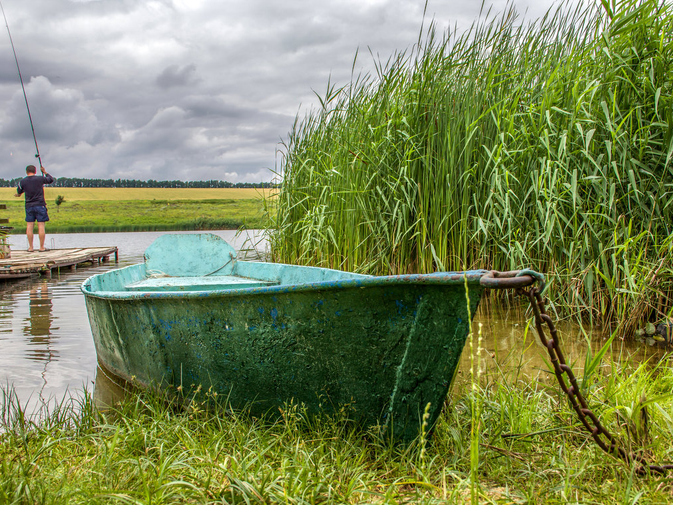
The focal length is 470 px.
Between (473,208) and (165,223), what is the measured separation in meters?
33.4

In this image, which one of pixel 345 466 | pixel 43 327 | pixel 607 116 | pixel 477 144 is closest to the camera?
pixel 345 466

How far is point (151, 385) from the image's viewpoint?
277 centimetres

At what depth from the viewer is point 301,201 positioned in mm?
5095

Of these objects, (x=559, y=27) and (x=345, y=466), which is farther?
(x=559, y=27)

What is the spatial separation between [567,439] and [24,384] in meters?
3.45

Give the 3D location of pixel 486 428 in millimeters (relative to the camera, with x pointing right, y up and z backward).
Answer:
(639, -749, -1966)

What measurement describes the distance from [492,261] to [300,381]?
7.90ft

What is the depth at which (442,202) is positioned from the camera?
386 centimetres

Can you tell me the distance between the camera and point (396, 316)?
1688 mm

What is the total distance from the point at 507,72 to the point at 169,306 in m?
3.39

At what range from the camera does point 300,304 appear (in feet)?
6.21

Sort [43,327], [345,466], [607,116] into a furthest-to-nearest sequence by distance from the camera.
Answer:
[43,327] > [607,116] > [345,466]

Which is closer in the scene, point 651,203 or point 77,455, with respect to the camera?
point 77,455

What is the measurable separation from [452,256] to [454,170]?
0.72 metres

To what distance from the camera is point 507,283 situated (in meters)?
1.26

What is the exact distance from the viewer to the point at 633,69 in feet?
11.0

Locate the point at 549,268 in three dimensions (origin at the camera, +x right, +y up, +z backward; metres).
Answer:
(1.66, -0.13, -3.57)

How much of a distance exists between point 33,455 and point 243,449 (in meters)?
0.81

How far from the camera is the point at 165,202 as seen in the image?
156 feet

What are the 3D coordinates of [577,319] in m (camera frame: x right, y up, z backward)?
(1.75, -0.49, -3.31)

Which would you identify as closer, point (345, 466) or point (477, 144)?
point (345, 466)

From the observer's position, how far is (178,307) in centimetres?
234
